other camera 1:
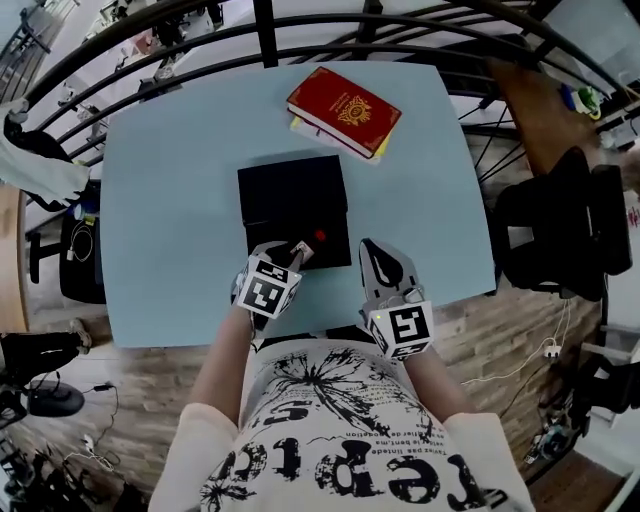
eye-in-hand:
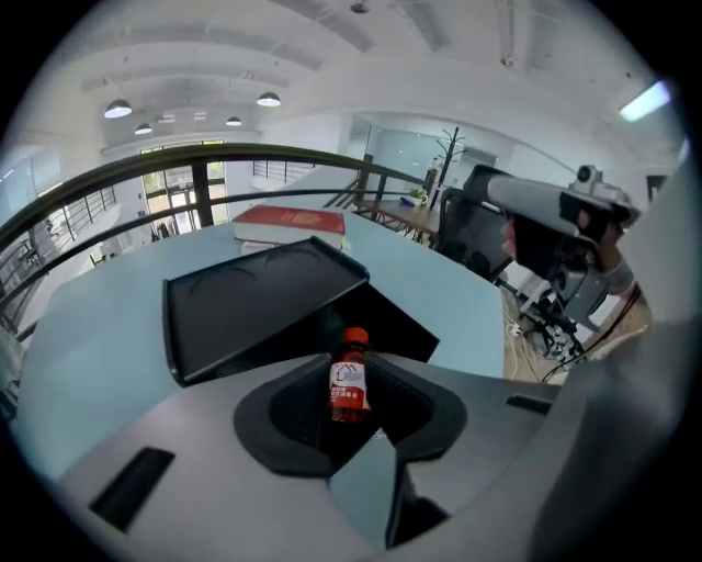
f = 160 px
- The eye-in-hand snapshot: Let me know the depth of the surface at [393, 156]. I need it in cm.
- About 418 centimetres
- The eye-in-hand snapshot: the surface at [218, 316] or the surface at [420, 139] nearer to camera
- The surface at [218, 316]
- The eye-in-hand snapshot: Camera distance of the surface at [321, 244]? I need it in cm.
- About 29 centimetres
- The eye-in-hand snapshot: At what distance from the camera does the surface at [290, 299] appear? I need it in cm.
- About 19 centimetres
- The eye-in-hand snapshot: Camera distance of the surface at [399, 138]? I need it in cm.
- About 382 centimetres
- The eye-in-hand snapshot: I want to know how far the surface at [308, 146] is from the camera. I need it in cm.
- About 391 centimetres
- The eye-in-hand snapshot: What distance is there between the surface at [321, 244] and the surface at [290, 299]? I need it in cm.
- About 14 centimetres
